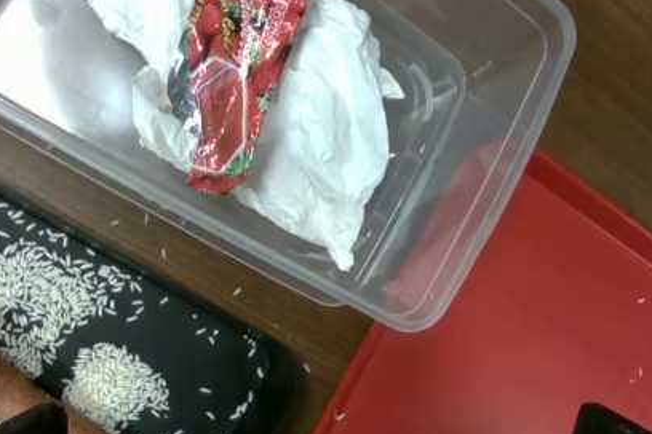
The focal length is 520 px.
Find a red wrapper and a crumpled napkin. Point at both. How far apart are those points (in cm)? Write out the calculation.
Red wrapper: pixel (235, 71), depth ≈ 27.8 cm
Crumpled napkin: pixel (323, 136), depth ≈ 30.2 cm
Difference in the image plane ≈ 5.6 cm
Depth difference = 30.2 - 27.8 = 2.4 cm
Straight-line distance = √(difference in the image plane² + depth difference²) = √(5.6² + 2.4²) = 6.1 cm
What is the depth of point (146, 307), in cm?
30.5
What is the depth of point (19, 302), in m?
0.288
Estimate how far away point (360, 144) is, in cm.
30.5
